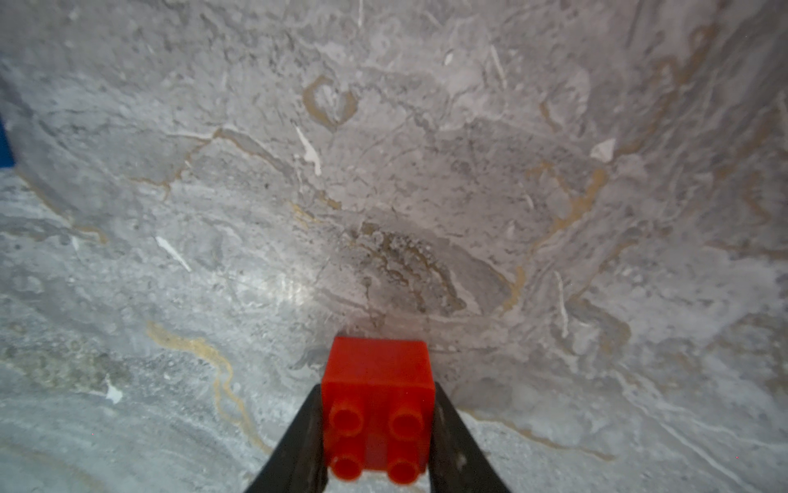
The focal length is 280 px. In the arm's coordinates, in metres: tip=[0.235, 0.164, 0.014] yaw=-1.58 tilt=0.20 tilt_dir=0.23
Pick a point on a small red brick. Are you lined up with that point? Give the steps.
Small red brick: at (378, 406)
Going straight down, the gripper lands at: (380, 400)
Gap right in the image ≈ 0.000 m
Gap up in the image ≈ 0.010 m, ignoring height (the point only appears below the landing spot because of the viewpoint)
Image right, in the arm's axes = (cos(yaw), sin(yaw)) = (cos(-1.58), sin(-1.58)) = (-0.009, -1.000)
Image up, in the arm's axes = (-sin(yaw), cos(yaw)) = (1.000, -0.009)
Move = gap right · image right + gap up · image up = 0.000 · (-0.009, -1.000) + 0.010 · (1.000, -0.009) = (0.010, 0.000) m
Goal = tip + move = (0.235, 0.164) + (0.010, 0.000) = (0.245, 0.164) m
Length of the move = √(0.010² + 0.000²) = 0.010 m
Lined up (within 0.02 m)? 0.010 < 0.02, so yes
